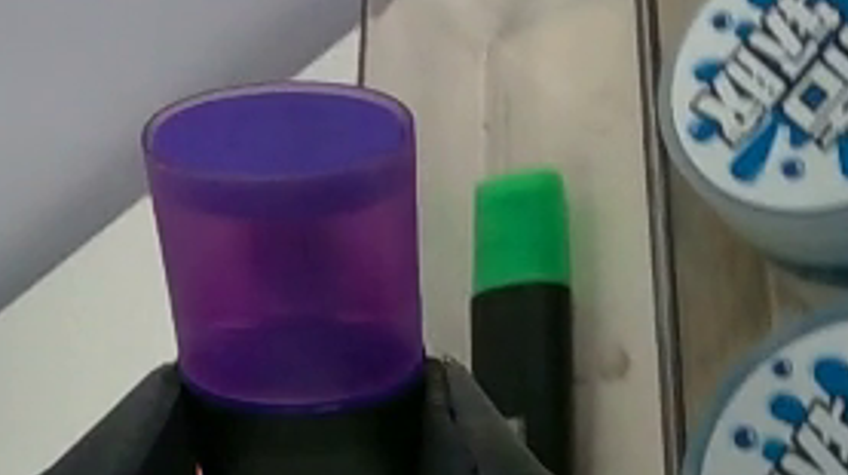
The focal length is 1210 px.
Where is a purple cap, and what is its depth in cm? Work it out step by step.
Position in the image: (283, 185)
Edges: (274, 87), (303, 411)
Apparent size = sqrt((303 - 274)^2 + (411 - 87)^2) = 325 px
Physical size: about 3.3 cm
Distance = focal length * physical size / apparent size = 1210 * 3.3 / 325 = 12.3 cm
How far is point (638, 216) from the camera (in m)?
0.309
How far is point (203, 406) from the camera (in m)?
0.128
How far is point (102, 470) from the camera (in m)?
0.106
